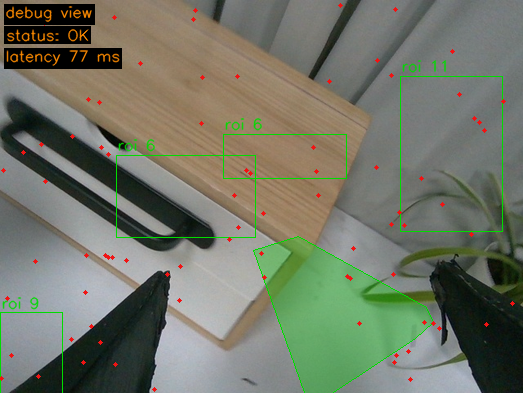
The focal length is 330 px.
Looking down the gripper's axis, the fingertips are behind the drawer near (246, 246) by 12 cm.
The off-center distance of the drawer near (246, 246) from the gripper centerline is 2 cm to the left.
